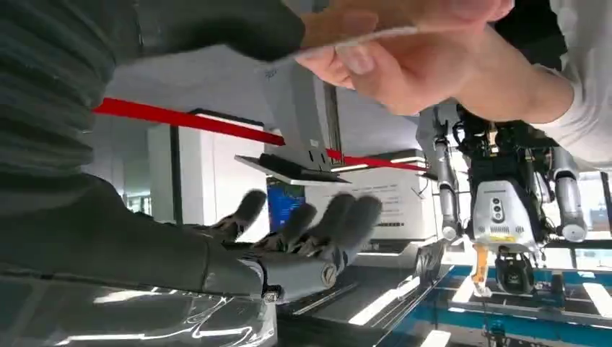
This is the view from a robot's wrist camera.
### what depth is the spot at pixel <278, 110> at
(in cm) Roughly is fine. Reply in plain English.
The camera is separated from the spot at pixel <278, 110> by 140 centimetres.

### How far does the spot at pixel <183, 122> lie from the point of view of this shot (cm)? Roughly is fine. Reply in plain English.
The spot at pixel <183, 122> lies at roughly 100 centimetres from the camera.

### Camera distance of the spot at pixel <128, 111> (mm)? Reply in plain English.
The range from the camera to the spot at pixel <128, 111> is 875 millimetres.

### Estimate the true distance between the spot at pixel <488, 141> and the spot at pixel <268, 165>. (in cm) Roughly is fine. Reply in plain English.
A string stretched from the spot at pixel <488, 141> to the spot at pixel <268, 165> would measure 145 centimetres.

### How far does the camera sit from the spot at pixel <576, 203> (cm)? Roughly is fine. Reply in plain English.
The camera is separated from the spot at pixel <576, 203> by 169 centimetres.

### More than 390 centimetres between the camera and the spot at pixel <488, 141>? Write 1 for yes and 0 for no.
0

